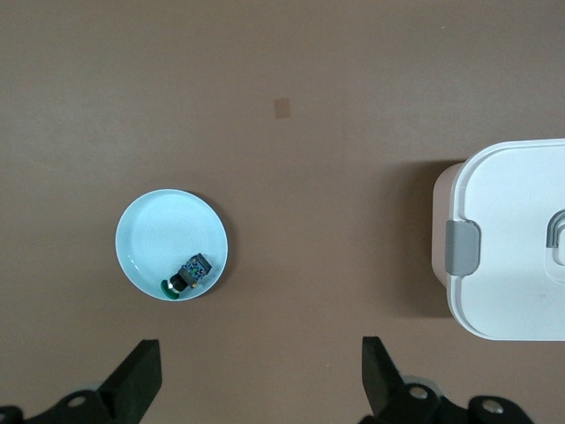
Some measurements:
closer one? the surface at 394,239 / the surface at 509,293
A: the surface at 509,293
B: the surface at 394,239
A
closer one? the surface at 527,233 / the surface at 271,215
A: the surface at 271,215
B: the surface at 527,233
B
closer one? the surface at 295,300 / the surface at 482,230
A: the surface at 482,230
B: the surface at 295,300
A
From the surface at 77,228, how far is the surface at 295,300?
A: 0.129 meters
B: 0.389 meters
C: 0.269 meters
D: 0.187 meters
B
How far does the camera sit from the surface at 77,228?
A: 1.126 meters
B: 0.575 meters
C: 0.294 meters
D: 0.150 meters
B
